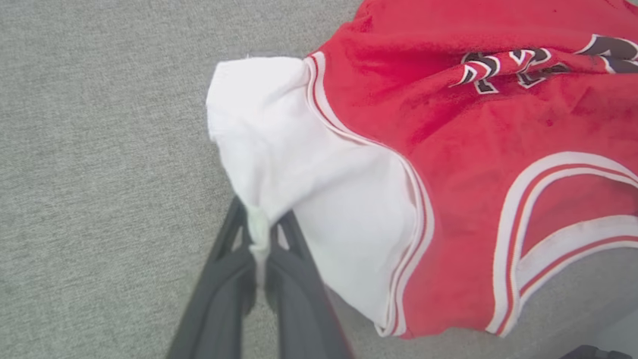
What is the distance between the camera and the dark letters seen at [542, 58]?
About 0.242 m
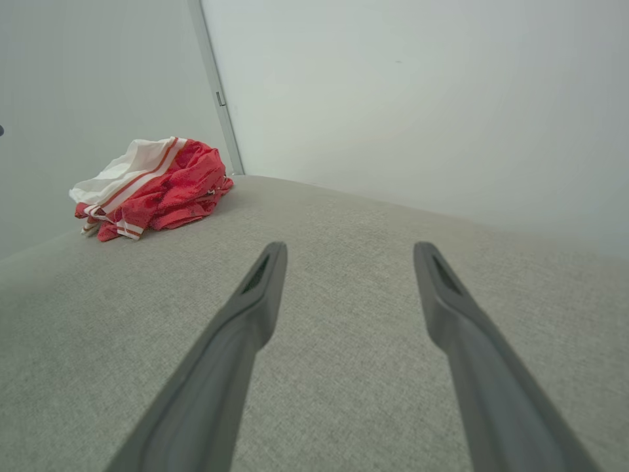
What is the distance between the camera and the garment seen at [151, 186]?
About 0.400 m
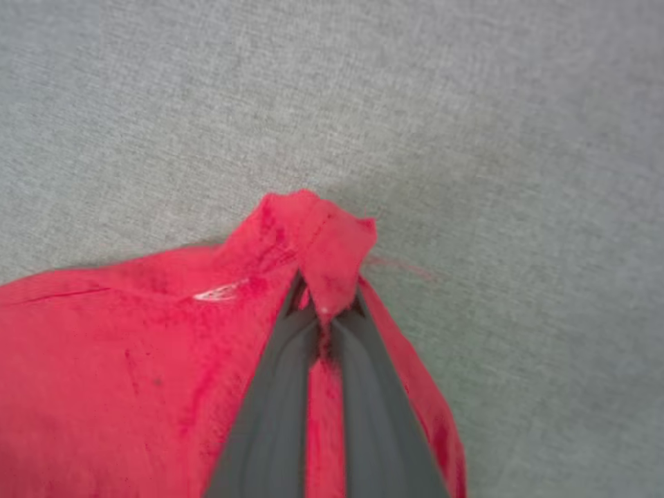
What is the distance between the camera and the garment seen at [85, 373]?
About 0.139 m
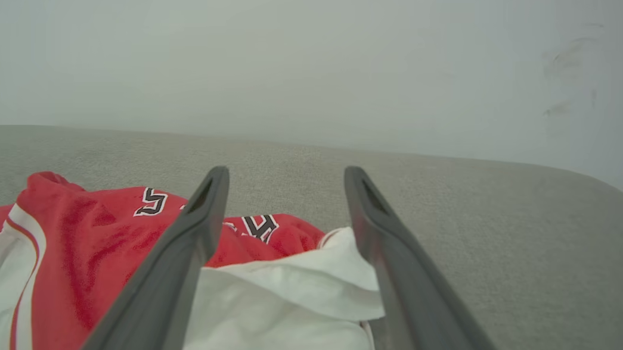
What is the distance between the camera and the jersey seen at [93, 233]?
About 0.187 m
